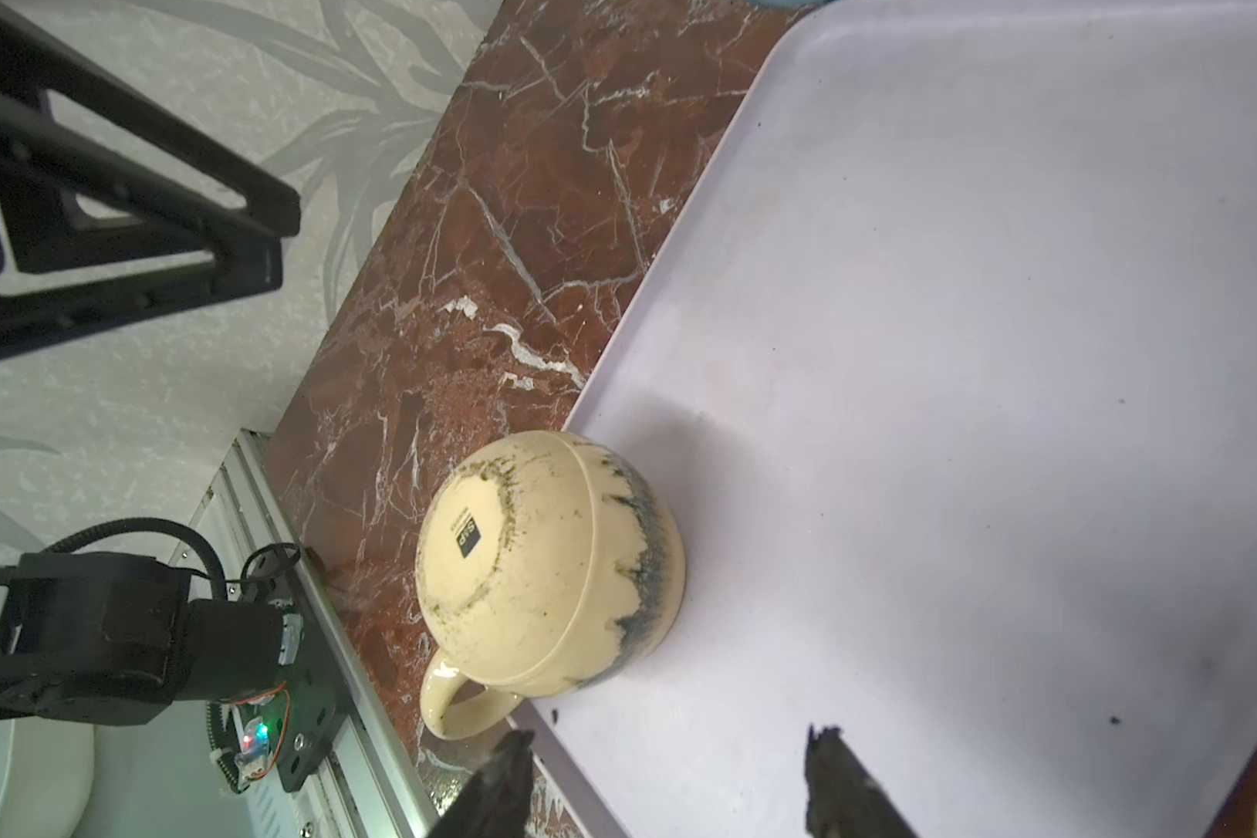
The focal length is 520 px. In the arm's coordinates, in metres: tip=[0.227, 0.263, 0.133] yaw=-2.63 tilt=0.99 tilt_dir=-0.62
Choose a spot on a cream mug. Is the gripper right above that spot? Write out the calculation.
Cream mug: pixel (550, 563)
Going straight down, the gripper lands at: (837, 720)
Offset right in the picture ≈ -0.067 m
Offset up in the picture ≈ 0.048 m
Picture right, in the arm's axes = (cos(yaw), sin(yaw)) = (cos(-2.63), sin(-2.63)) = (-0.872, -0.490)
Picture up, in the arm's axes = (-sin(yaw), cos(yaw)) = (0.490, -0.872)
Move = offset right * picture right + offset up * picture up = -0.067 * (-0.872, -0.490) + 0.048 * (0.490, -0.872) = (0.082, -0.009) m
Target = tip + move = (0.227, 0.263) + (0.082, -0.009) = (0.309, 0.254) m
Distance to move = sqrt(0.082^2 + (-0.009)^2) = 0.082 m
Lined up (within 0.02 m)? 0.082 >= 0.02, so no
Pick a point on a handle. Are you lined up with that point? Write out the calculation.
Handle: pixel (452, 721)
Going straight down, the gripper lands at: (837, 720)
Offset right in the picture ≈ -0.156 m
Offset up in the picture ≈ -0.001 m
Picture right, in the arm's axes = (cos(yaw), sin(yaw)) = (cos(-2.63), sin(-2.63)) = (-0.872, -0.490)
Picture up, in the arm's axes = (-sin(yaw), cos(yaw)) = (0.490, -0.872)
Move = offset right * picture right + offset up * picture up = -0.156 * (-0.872, -0.490) + (-0.001) * (0.490, -0.872) = (0.136, 0.077) m
Target = tip + move = (0.227, 0.263) + (0.136, 0.077) = (0.363, 0.340) m
Distance to move = sqrt(0.136^2 + 0.077^2) = 0.156 m
Lined up (within 0.02 m)? 0.156 >= 0.02, so no
